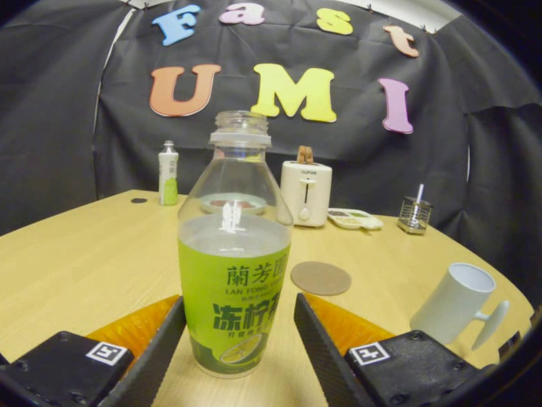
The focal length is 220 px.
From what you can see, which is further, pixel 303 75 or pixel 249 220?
pixel 303 75

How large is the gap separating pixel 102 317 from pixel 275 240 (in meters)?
0.20

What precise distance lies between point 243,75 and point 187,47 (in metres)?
0.34

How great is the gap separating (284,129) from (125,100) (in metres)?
0.69

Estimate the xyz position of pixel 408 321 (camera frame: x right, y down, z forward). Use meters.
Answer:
(0.171, 0.156, 0.190)

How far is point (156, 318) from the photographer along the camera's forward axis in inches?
3.68

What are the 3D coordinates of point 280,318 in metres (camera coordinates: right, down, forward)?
(0.014, 0.138, 0.205)

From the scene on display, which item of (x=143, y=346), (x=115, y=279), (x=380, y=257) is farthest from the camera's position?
(x=380, y=257)

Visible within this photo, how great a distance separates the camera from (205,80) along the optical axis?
29.55 inches

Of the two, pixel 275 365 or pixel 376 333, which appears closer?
pixel 376 333

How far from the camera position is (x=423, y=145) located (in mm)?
790

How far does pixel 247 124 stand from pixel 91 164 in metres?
0.97

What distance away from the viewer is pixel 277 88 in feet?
2.54

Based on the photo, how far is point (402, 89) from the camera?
2.429 feet

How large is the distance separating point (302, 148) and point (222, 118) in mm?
522

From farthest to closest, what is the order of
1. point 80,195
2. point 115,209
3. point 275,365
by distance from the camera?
point 80,195 > point 115,209 > point 275,365

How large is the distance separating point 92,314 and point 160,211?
1.417 ft

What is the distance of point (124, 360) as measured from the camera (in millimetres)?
48

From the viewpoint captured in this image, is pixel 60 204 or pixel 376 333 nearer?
pixel 376 333

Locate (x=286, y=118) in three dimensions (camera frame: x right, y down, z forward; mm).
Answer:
(66, -371, 794)

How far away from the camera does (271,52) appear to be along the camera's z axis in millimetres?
739

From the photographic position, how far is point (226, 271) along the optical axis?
0.293 feet

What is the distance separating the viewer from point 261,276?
9.5 cm
